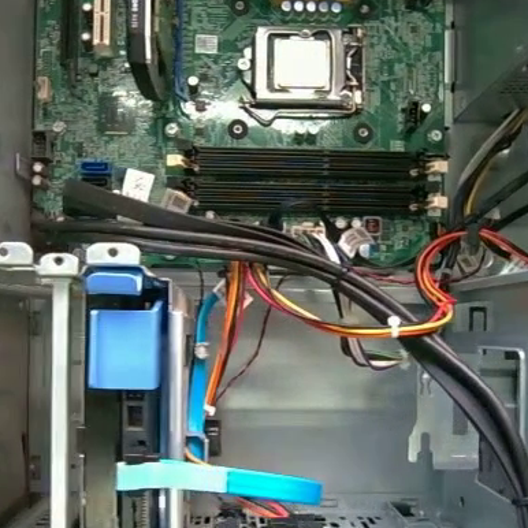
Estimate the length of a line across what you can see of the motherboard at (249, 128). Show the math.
Actual size ≈ 24.4 cm
Opposite edges: (34, 128), (445, 128)
Apparent size = 445 - 34 = 411 px
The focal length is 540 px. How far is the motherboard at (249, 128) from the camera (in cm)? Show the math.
Distance = focal length · actual size / apparent size = 540 · 24.4 / 411 = 32.1 cm
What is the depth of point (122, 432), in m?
0.183
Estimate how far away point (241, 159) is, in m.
0.315
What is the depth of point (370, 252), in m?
0.320
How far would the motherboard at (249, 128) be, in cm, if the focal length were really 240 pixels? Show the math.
Distance = focal length · actual size / apparent size = 240 · 24.4 / 411 = 14.2 cm
